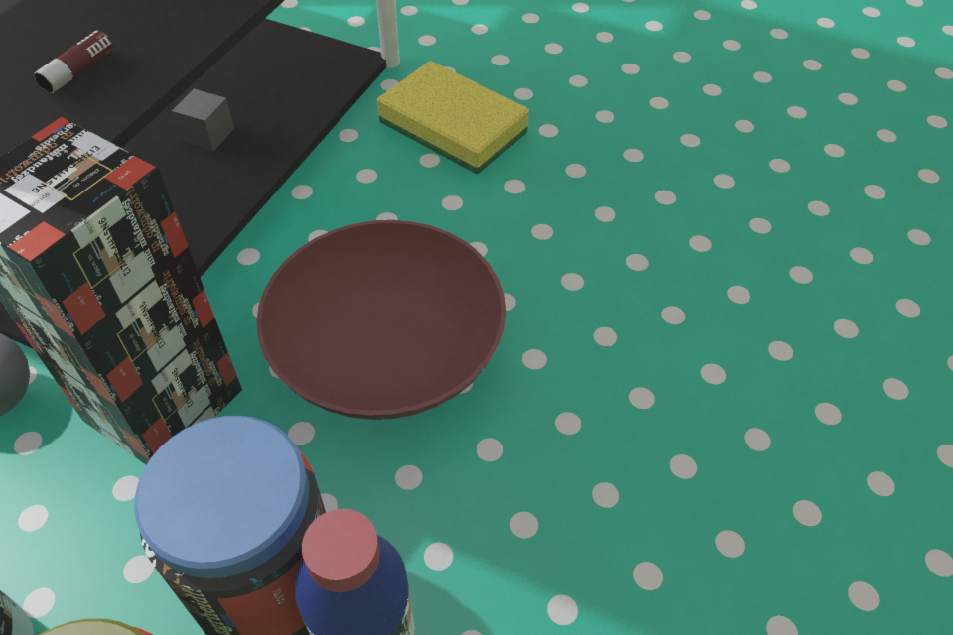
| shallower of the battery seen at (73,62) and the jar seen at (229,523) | jar |
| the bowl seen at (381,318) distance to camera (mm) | 576 |
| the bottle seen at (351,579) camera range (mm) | 328 |
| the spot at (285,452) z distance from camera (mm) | 381 |
